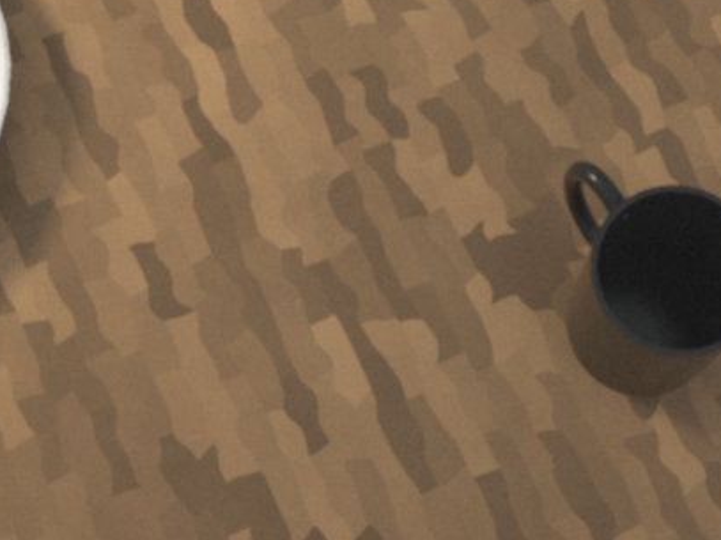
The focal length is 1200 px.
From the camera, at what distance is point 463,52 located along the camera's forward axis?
2.122 ft

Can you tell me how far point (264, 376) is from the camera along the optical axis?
23.87 inches

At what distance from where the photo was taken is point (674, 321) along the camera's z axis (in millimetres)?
596

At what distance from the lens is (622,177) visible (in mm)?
622

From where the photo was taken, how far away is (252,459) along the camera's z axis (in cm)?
59.6

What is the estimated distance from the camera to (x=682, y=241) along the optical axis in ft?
1.875

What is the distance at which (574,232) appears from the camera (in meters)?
0.616

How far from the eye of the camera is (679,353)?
49.3 centimetres

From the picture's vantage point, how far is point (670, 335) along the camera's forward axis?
0.594 metres
